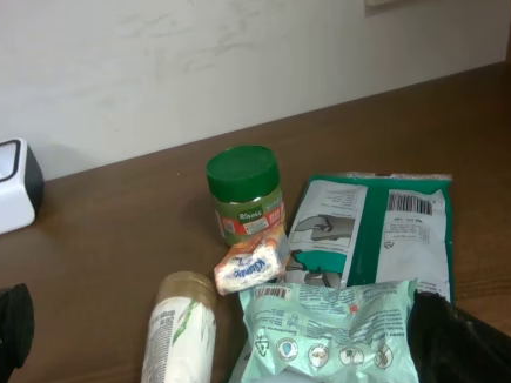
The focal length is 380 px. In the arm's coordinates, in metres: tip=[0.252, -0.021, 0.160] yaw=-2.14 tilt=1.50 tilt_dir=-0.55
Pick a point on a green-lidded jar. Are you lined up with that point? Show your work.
Green-lidded jar: at (242, 169)
Where the gripper would land, going straight down: below the picture
Error right in the picture ~ 0.004 m
Error up in the picture ~ 0.233 m
Picture right, in the arm's axes = (cos(yaw), sin(yaw)) = (cos(-2.14), sin(-2.14)) = (-0.539, -0.842)
Picture up, in the arm's axes = (-sin(yaw), cos(yaw)) = (0.842, -0.539)
Move = error right * picture right + error up * picture up = 0.004 * (-0.539, -0.842) + 0.233 * (0.842, -0.539) = (0.194, -0.129) m
New position = tip + move = (0.252, -0.021) + (0.194, -0.129) = (0.446, -0.150) m
Length of the move = sqrt(0.194**2 + (-0.129)**2) = 0.233 m
Lined up (within 0.02 m)? 0.233 >= 0.02, so no
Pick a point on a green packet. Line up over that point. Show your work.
Green packet: at (328, 333)
Where the gripper would land, going straight down: below the picture
Error right in the picture ~ 0.041 m
Error up in the picture ~ 0.089 m
Picture right, in the arm's axes = (cos(yaw), sin(yaw)) = (cos(-2.14), sin(-2.14)) = (-0.539, -0.842)
Picture up, in the arm's axes = (-sin(yaw), cos(yaw)) = (0.842, -0.539)
Move = error right * picture right + error up * picture up = 0.041 * (-0.539, -0.842) + 0.089 * (0.842, -0.539) = (0.053, -0.082) m
New position = tip + move = (0.252, -0.021) + (0.053, -0.082) = (0.305, -0.103) m
Length of the move = sqrt(0.053**2 + (-0.082)**2) = 0.098 m
Already lined up (within 0.02 m)? 0.098 >= 0.02, so no
